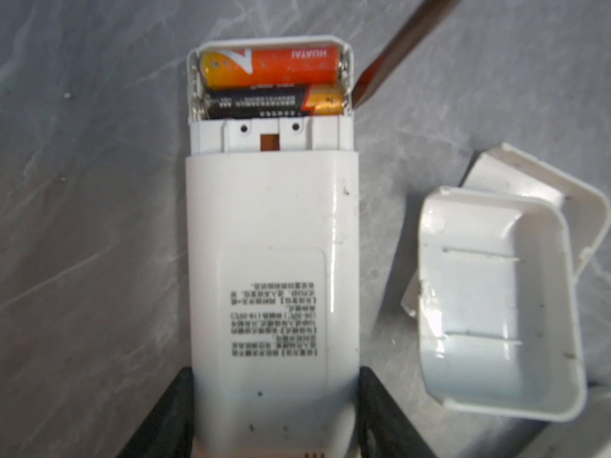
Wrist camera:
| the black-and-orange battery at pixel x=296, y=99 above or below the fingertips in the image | above |
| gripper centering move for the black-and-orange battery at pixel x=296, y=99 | right 0.7 centimeters, then up 8.0 centimeters |
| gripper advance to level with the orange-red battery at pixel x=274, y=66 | 3.6 centimeters |
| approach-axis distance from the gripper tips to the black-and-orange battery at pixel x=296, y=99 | 3.2 centimeters |
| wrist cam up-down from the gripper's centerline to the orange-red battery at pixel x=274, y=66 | up 8.9 centimeters |
